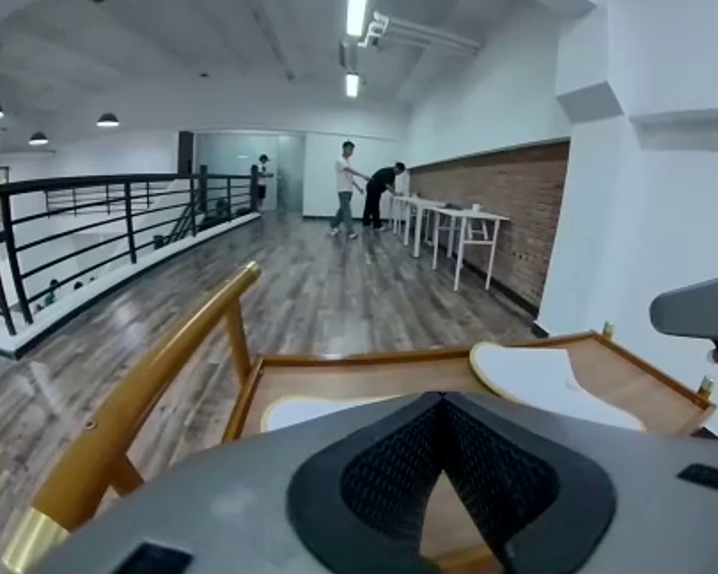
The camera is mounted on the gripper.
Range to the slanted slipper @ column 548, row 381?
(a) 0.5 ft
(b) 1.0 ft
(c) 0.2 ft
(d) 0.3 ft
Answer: b
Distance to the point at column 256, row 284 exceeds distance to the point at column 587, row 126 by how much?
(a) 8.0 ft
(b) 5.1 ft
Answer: b
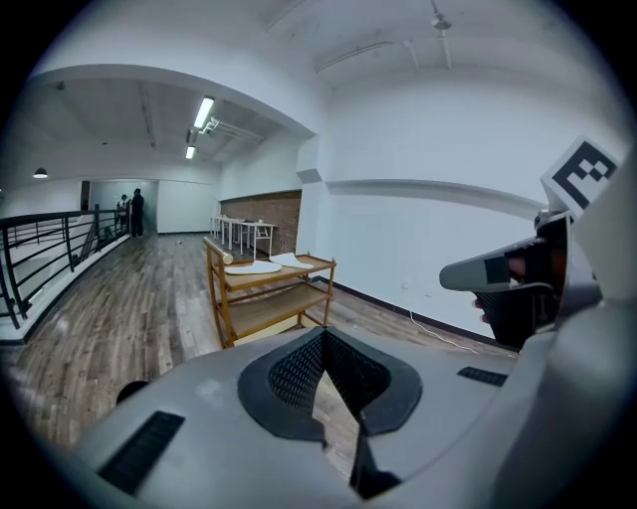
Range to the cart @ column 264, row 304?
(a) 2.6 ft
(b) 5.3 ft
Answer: a
